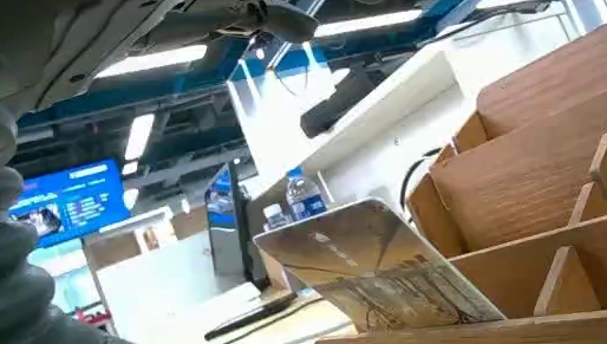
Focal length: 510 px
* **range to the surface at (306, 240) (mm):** 133
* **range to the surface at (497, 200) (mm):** 215
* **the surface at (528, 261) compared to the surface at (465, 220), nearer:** surface at (528, 261)
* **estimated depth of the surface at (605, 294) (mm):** 117
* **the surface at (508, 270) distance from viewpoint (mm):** 136
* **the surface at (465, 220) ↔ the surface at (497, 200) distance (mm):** 22
